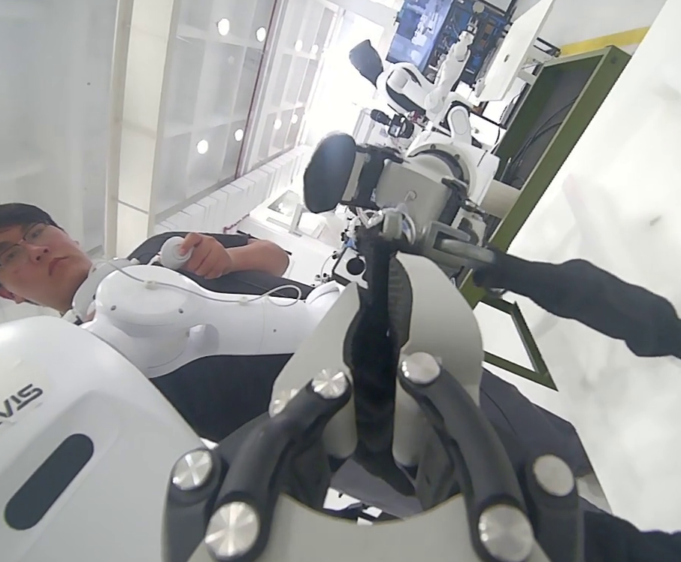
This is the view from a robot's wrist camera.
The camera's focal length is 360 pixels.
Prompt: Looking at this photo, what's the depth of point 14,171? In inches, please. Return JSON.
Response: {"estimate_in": 141.0}

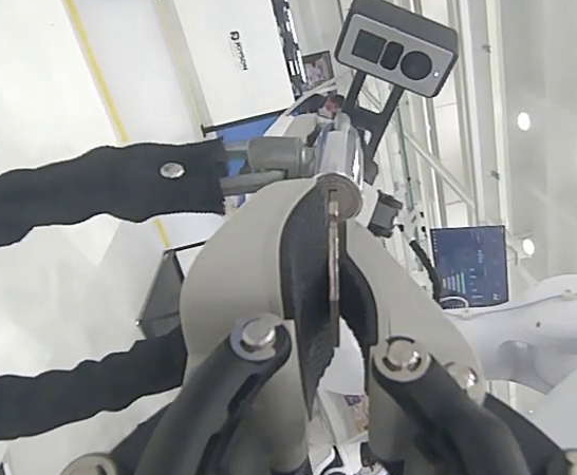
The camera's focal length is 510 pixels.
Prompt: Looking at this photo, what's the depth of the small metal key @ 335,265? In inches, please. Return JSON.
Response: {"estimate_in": 4.8}

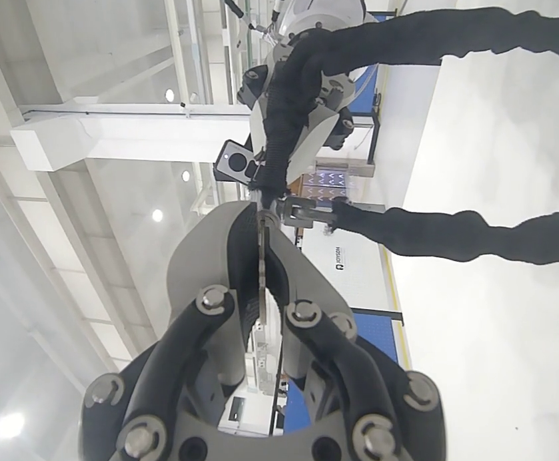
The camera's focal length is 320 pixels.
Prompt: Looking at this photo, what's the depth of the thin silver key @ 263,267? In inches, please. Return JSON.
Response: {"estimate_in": 4.7}

